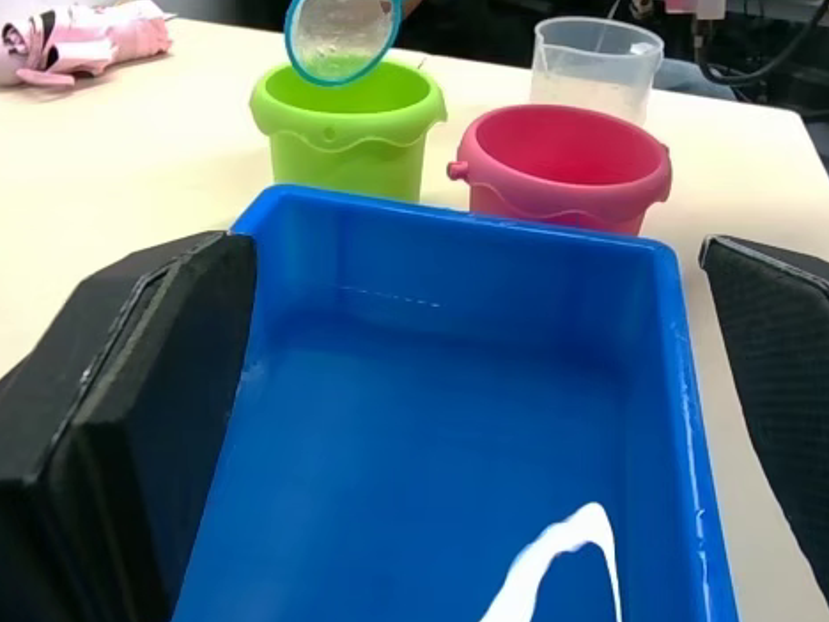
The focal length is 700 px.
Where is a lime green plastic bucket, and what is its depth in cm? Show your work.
Location: (353, 137)
Edges: (253, 111), (426, 135)
Apparent span = sqrt((426 - 253)**2 + (135 - 111)**2) = 175 px
Actual span ~ 9.7 cm
Depth = focal length * actual span / apparent span = 700 * 9.7 / 175 = 38.8 cm
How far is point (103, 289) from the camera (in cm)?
7.1
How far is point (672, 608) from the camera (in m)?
0.184
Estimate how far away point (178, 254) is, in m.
0.079
